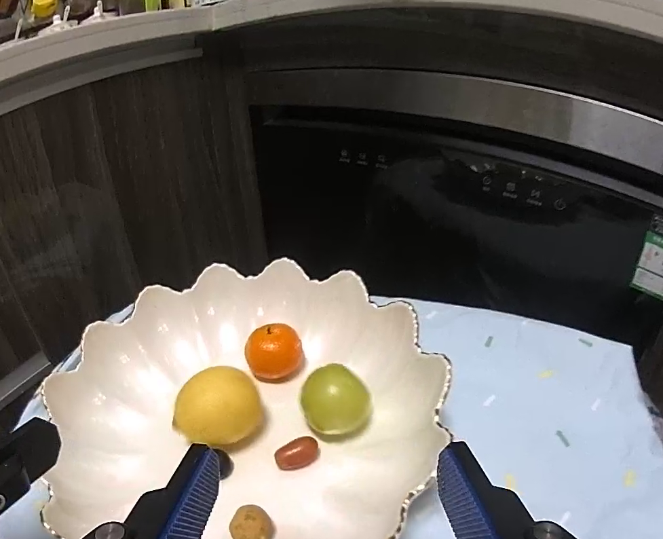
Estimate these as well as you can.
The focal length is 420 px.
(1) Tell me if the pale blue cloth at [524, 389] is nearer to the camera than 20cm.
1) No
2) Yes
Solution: 1) No
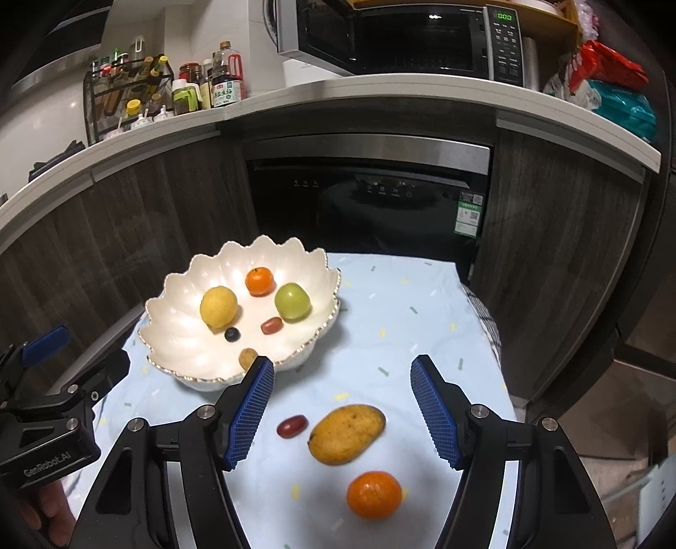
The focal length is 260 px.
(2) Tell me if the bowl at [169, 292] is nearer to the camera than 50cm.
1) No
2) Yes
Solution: 2) Yes
